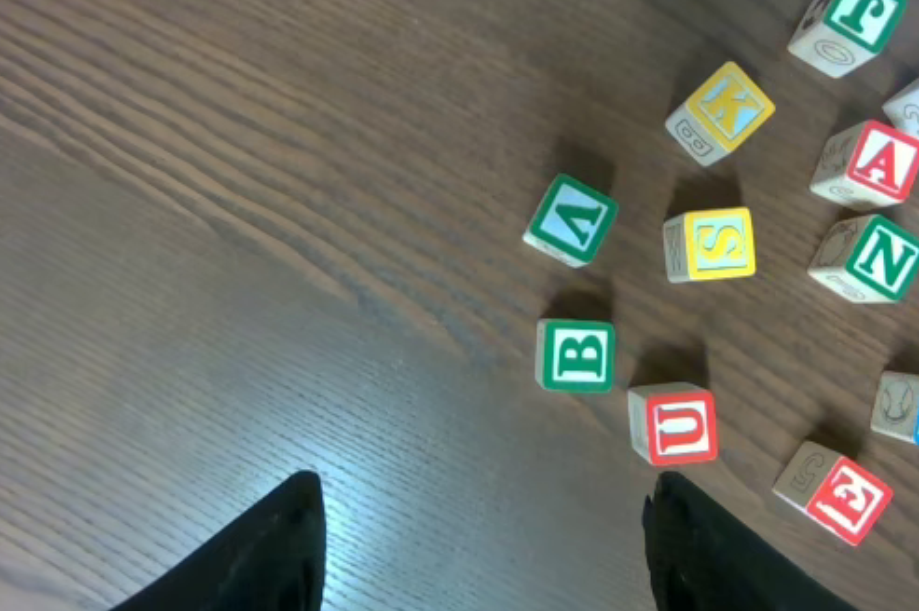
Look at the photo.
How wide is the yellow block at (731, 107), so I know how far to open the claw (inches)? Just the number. 1.2
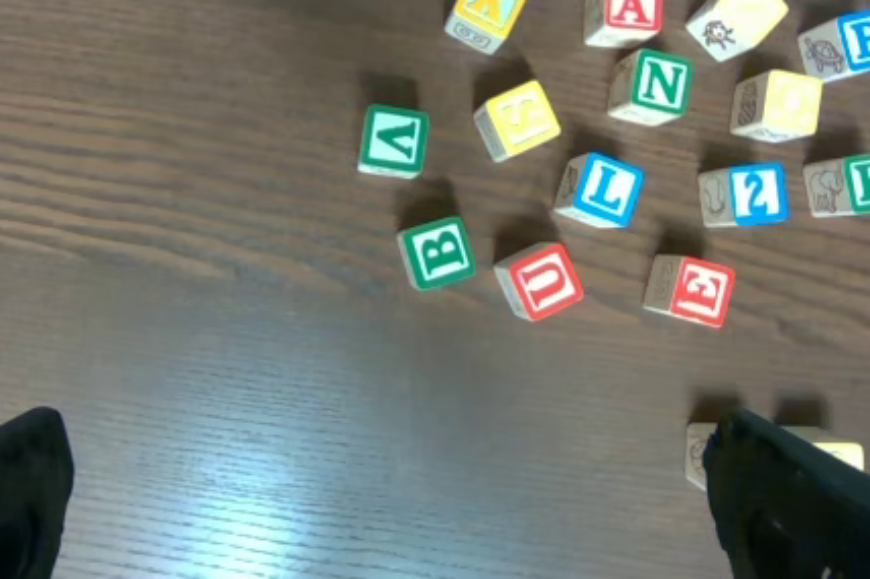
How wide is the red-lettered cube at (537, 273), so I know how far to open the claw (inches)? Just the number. 1.4
